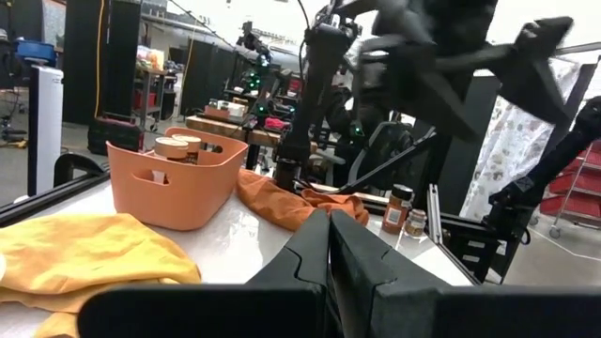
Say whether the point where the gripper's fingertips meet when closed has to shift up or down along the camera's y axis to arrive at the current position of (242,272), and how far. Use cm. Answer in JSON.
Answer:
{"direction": "down", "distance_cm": 12.3}

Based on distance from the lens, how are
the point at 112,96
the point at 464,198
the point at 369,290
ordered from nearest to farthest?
1. the point at 369,290
2. the point at 464,198
3. the point at 112,96

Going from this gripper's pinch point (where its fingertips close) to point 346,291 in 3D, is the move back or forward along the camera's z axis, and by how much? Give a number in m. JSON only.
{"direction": "back", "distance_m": 0.030}

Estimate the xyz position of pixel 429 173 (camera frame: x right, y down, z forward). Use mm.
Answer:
(324, 3, 774)

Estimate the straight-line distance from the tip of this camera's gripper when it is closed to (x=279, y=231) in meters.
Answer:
0.478

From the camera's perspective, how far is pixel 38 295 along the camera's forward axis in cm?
30.1

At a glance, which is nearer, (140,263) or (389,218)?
(140,263)

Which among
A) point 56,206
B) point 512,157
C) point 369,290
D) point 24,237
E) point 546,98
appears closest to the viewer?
point 369,290

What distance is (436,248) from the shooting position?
26.08 inches

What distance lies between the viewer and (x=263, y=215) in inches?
24.36

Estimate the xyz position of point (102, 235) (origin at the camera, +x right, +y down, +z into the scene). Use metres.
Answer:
(-0.248, 0.079, 0.375)

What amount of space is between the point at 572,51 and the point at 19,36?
6421mm

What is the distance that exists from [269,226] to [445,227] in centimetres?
50.1

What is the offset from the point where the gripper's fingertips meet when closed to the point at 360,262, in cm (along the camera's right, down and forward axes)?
(0.3, 0.1, -4.1)

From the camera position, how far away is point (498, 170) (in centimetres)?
278.9

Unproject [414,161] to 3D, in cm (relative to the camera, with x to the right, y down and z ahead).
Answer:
(29.1, -2.8, 79.0)

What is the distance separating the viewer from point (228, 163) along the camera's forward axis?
1.757 feet

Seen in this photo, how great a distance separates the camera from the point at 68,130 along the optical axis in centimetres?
372.7

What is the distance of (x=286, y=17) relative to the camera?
4.435m

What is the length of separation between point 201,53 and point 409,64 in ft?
16.027

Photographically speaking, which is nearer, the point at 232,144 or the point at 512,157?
the point at 232,144

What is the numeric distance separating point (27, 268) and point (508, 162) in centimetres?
318.1

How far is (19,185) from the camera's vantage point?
2.247m

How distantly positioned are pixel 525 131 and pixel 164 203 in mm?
2968

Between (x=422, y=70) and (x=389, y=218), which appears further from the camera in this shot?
(x=389, y=218)

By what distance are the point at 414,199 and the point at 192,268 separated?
61.3 cm

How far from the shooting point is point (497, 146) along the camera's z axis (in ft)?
9.279
